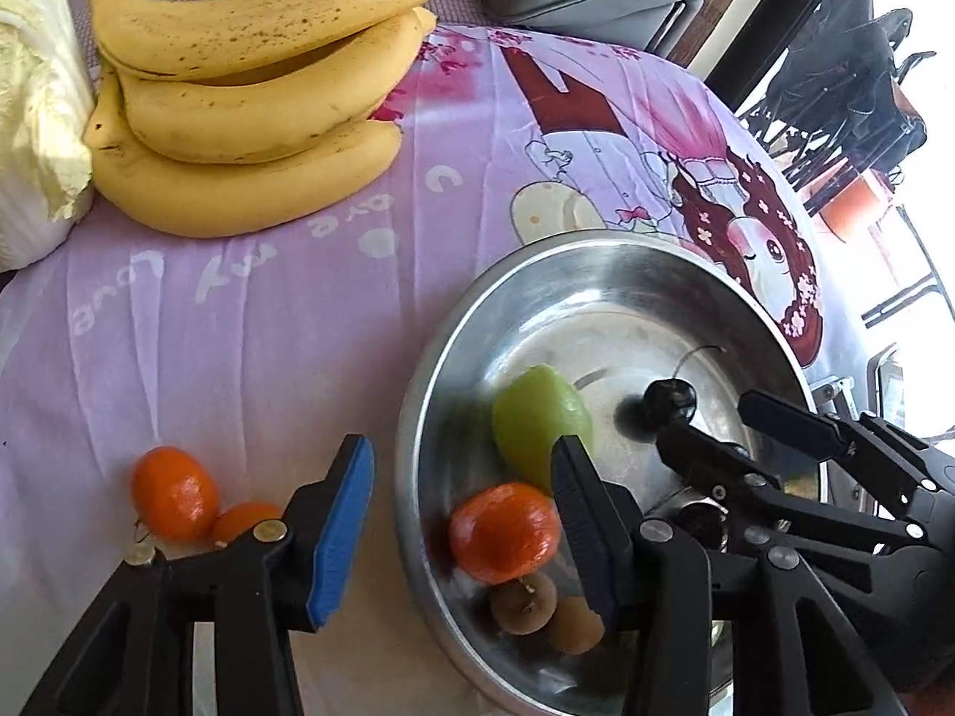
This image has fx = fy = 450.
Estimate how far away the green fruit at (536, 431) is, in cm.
17.9
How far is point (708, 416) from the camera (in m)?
0.22
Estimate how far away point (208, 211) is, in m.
0.18
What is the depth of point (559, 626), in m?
0.14
